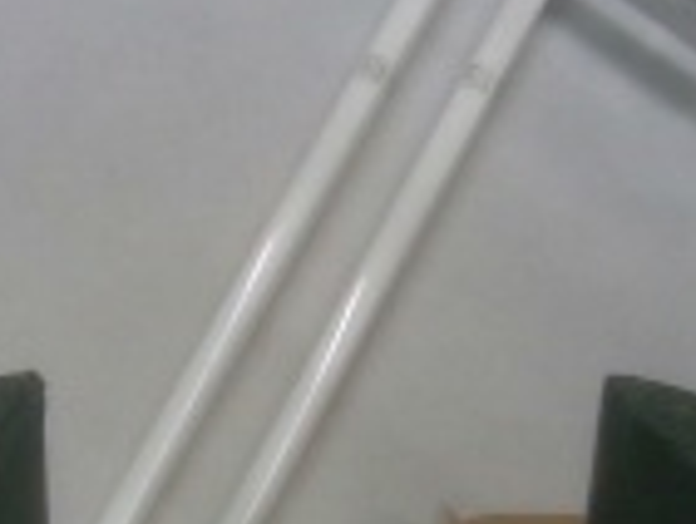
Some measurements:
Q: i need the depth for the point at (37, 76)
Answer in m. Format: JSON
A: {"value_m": 0.207}
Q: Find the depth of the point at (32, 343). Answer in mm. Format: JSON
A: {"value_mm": 181}
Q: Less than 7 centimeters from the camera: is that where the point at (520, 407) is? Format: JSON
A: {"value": false}
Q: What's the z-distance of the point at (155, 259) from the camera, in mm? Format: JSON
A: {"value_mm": 189}
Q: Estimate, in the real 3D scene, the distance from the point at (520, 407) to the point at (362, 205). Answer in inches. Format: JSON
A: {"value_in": 1.8}
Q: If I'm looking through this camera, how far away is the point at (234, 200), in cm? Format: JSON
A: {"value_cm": 19.5}
